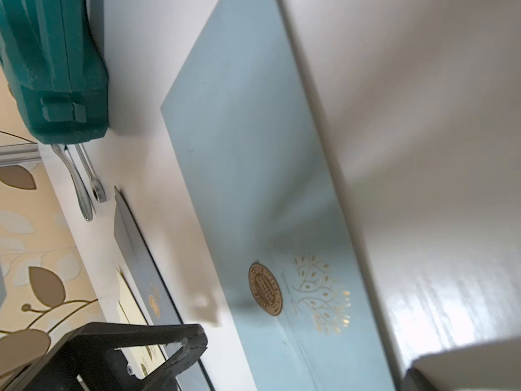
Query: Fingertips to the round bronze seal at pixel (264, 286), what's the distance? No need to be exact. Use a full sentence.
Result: The round bronze seal at pixel (264, 286) is located 2 inches from the end effector's fingertips.
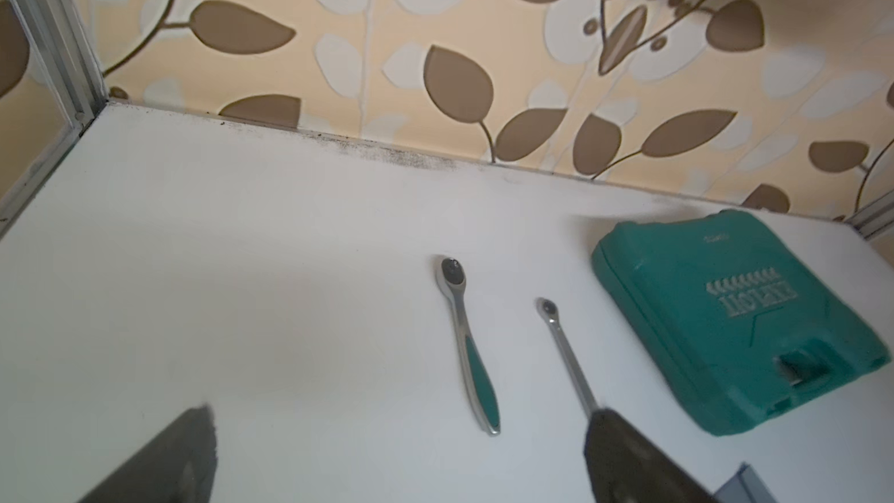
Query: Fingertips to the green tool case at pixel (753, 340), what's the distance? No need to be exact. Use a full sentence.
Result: The green tool case at pixel (753, 340) is located 17 inches from the end effector's fingertips.
